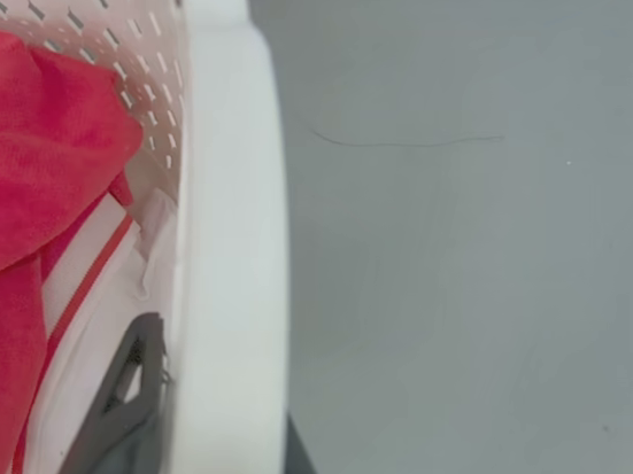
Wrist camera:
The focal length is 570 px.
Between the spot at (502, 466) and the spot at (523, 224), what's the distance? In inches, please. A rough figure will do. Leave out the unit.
3
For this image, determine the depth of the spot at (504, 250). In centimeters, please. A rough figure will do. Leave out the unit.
22
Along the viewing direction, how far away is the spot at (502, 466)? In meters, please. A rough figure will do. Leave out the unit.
0.21
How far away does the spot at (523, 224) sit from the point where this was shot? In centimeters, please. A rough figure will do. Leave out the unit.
22
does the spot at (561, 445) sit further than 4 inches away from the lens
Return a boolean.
true
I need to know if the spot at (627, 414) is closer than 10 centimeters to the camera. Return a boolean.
false
